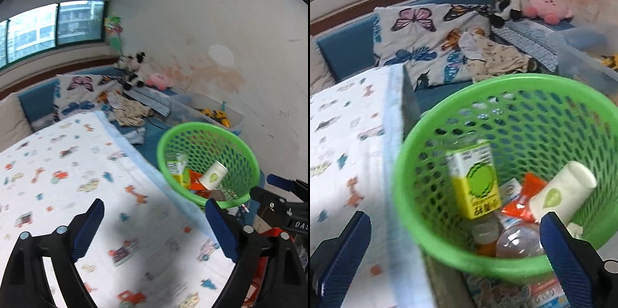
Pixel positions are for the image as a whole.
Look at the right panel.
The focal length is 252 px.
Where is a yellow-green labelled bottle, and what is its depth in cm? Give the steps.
Pixel: (476, 184)
Edge pixels: (453, 185), (496, 175)
Size in pixels = √((496 − 453)² + (185 − 175)²) = 44 px
True size ≈ 6.1 cm
Depth = focal length × true size / size in pixels = 252 × 6.1 / 44 = 34.9 cm
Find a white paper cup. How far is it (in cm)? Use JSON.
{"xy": [562, 192], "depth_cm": 30.1}
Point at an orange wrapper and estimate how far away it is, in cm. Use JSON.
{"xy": [520, 200], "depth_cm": 35.7}
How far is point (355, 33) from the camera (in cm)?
113.2
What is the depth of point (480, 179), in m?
0.333
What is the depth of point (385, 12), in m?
1.079
